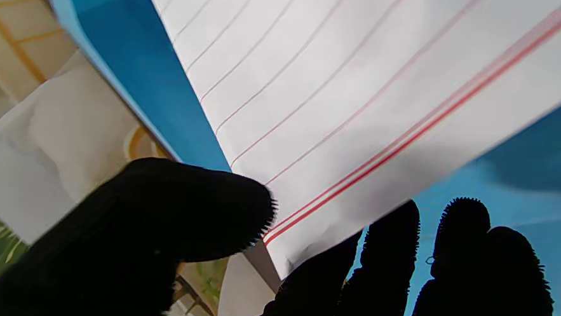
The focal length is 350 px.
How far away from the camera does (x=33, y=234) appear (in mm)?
454

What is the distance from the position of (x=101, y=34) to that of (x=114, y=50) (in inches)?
0.50

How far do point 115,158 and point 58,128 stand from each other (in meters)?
0.08

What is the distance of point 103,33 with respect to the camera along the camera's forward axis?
253 millimetres

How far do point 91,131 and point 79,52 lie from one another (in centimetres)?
12.3

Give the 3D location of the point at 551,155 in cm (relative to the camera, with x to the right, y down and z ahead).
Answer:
(10.1, -0.1, 11.8)

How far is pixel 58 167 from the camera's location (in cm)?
48.6

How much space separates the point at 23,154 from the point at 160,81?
319 millimetres

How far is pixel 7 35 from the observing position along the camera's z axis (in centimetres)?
49.7

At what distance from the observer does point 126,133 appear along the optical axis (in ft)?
1.78

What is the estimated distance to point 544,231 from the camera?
13.9 cm

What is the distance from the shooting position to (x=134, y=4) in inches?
10.60

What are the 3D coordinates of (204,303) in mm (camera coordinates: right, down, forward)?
(-114, 224, 550)

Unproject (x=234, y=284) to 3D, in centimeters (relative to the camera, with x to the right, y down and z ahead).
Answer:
(-7.3, 20.4, 57.1)

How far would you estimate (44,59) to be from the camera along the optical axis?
51.3 centimetres

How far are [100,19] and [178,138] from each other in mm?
97

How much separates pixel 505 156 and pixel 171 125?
0.20m

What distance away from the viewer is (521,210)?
0.14 m
